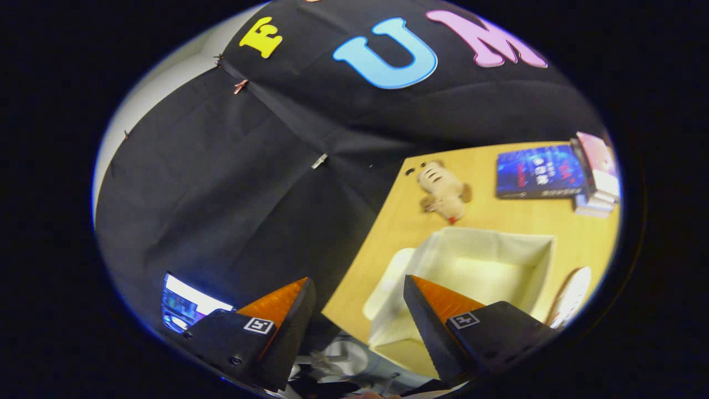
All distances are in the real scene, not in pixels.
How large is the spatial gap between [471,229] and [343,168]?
35.58 inches

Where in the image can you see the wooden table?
(515,219)

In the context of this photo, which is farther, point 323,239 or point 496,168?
point 323,239

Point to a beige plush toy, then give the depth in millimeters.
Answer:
(443,191), 472 millimeters

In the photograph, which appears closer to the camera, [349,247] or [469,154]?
[469,154]

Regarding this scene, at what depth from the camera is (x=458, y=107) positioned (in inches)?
19.25

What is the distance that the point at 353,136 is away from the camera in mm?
885

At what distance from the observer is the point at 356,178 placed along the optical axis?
110.1 cm

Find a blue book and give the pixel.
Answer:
(540,172)

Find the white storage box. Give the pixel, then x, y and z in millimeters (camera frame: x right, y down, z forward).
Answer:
(488, 266), at (275, 146, 297)

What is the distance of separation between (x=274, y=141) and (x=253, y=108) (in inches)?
12.46

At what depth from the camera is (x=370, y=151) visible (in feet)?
3.061

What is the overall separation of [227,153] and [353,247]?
97.7 cm

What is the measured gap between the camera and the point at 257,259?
802 mm

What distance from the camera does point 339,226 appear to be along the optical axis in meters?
1.073

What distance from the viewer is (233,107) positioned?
733 mm

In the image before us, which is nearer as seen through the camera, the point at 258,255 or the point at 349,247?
the point at 258,255

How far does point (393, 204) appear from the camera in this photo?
28.31 inches

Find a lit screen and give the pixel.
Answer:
(188, 305)

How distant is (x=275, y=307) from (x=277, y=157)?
0.984 meters

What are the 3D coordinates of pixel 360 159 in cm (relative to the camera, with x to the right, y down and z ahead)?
(0.6, -30.9, 100.3)

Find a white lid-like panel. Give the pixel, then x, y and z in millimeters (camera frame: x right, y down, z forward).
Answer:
[388,282], at (82, 246, 472)

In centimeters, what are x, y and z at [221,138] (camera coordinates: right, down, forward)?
(-75.9, -42.9, 71.7)
